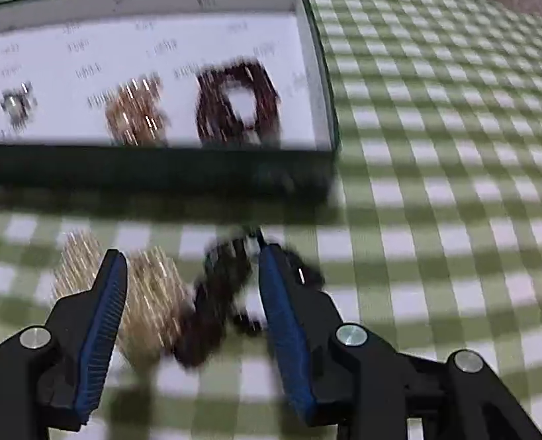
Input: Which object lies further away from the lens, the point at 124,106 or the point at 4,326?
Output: The point at 124,106
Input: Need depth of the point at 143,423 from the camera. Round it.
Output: ~12 cm
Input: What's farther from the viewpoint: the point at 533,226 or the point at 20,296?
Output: The point at 533,226
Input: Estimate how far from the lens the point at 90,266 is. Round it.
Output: ~15 cm
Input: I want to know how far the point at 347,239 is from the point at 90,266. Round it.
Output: ~11 cm
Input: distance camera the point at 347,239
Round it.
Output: ~17 cm
